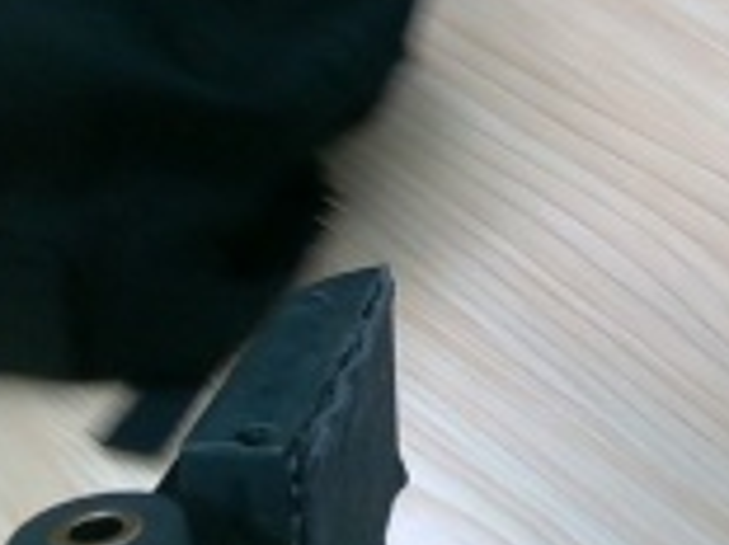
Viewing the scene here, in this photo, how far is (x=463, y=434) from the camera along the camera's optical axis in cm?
22.4

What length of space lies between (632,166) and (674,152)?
0.014 meters

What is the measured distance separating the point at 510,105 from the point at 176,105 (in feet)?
0.361

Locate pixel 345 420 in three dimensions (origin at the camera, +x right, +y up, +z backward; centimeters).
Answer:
(-0.1, -1.1, -8.1)

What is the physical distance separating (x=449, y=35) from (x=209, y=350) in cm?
14.3

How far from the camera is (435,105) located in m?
0.305

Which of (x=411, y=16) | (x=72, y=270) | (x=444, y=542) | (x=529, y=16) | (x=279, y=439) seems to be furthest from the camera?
(x=529, y=16)

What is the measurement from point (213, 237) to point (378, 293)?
0.142 m

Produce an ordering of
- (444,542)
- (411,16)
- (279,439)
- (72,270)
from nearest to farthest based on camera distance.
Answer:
1. (279,439)
2. (444,542)
3. (72,270)
4. (411,16)

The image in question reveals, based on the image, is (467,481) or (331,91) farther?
(331,91)

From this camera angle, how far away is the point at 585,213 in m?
0.266

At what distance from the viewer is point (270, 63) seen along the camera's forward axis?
0.245m

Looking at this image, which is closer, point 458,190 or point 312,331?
point 312,331

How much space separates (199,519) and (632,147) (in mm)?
232

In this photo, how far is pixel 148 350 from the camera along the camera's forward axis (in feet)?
0.790

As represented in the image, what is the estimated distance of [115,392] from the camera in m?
0.245

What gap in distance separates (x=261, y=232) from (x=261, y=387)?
0.172 metres

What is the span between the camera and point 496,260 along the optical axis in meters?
0.258

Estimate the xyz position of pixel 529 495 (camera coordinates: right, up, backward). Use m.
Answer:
(0.035, -0.047, -0.211)

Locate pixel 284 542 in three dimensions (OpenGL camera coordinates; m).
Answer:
(-0.005, -0.019, -0.072)

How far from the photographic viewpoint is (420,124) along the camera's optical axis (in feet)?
0.982

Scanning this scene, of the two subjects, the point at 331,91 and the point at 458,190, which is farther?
the point at 458,190

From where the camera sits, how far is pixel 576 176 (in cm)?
27.6
